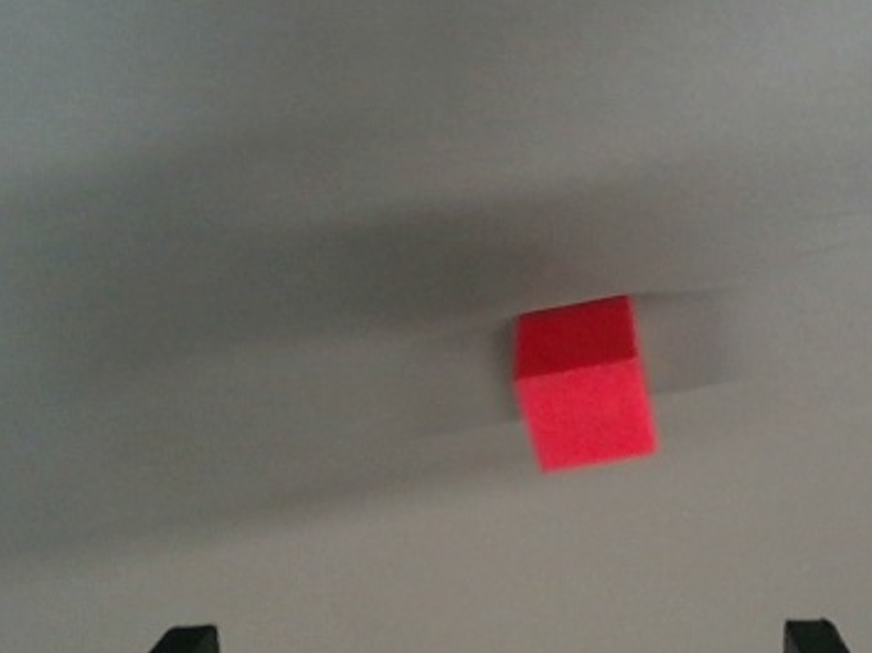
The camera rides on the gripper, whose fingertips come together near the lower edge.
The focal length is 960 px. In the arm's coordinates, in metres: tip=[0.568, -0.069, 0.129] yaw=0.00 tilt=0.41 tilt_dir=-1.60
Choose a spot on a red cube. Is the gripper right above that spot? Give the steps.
Red cube: at (580, 383)
Where the gripper would land: (531, 253)
Gap right in the image ≈ 0.014 m
Gap up in the image ≈ -0.023 m
Image right, in the arm's axes = (cos(yaw), sin(yaw)) = (cos(0.00), sin(0.00)) = (1.000, 0.000)
Image up, in the arm's axes = (-sin(yaw), cos(yaw)) = (0.000, 1.000)
Move = gap right * image right + gap up * image up = 0.014 * (1.000, 0.000) + (-0.023) * (0.000, 1.000) = (0.014, -0.023) m
New position = tip + move = (0.568, -0.069) + (0.014, -0.023) = (0.582, -0.092) m
Length of the move = sqrt(0.014^2 + (-0.023)^2) = 0.027 m
Lined up (within 0.02 m)? 0.027 >= 0.02, so no
